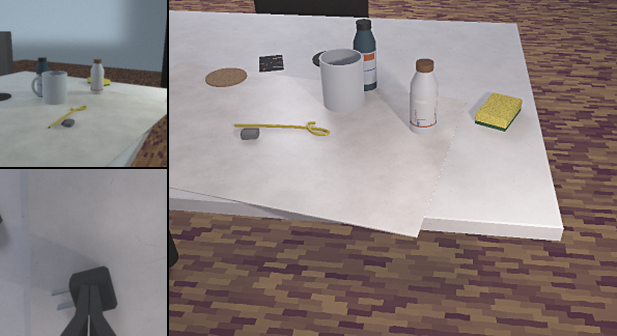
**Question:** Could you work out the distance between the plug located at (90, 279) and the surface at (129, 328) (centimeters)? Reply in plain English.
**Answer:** Around 7.0 centimeters, point to point.

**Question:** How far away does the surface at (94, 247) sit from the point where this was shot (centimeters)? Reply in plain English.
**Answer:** Roughly 14.4 centimeters from the viewpoint.

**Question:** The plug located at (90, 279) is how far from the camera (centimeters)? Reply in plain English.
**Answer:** It's 13.0 centimeters away.

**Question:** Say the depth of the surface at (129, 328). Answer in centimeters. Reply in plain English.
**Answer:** Its depth is about 16.5 centimeters.

